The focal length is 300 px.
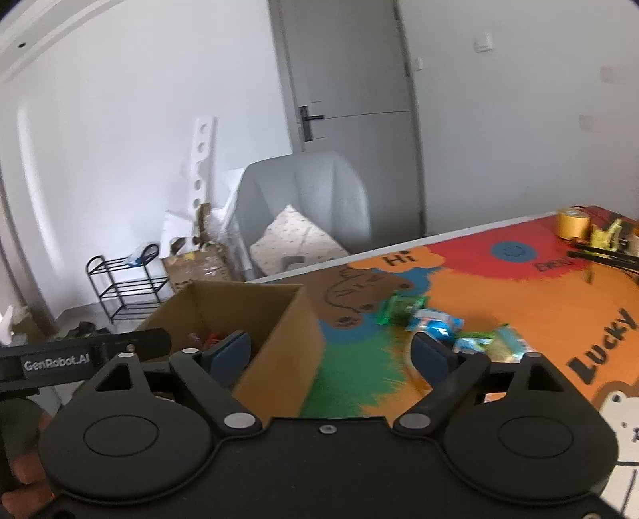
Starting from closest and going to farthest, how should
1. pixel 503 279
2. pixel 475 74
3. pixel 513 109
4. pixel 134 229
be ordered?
pixel 503 279 < pixel 513 109 < pixel 475 74 < pixel 134 229

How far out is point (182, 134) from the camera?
5.259ft

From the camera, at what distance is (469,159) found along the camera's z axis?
1.40 m

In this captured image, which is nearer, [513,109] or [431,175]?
[513,109]

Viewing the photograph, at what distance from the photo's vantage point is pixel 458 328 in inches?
12.42

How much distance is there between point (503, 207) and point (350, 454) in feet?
4.78

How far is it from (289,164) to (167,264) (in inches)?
40.93

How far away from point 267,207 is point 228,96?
105.6 cm

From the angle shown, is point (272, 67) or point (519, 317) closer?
point (519, 317)

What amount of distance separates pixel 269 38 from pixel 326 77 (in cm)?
45.9

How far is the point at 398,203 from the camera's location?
2076 mm

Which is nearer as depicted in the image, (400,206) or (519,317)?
(519,317)

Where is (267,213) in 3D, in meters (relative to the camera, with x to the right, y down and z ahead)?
(-0.220, -0.181, 1.059)

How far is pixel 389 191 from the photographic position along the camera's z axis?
79.75 inches

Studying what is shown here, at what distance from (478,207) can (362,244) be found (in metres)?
0.80

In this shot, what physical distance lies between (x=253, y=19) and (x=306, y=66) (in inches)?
19.71

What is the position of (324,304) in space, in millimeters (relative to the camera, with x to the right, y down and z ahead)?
(-6, 59, 434)

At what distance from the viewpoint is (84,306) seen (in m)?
1.90

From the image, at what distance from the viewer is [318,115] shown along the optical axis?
172.9 centimetres

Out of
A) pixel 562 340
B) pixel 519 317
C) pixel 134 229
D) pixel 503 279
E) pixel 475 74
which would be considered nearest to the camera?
pixel 562 340

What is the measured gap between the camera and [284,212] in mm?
1050

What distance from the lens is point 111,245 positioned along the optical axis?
1.77m

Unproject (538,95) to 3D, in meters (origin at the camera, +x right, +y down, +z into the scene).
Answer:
(0.792, -0.634, 0.780)
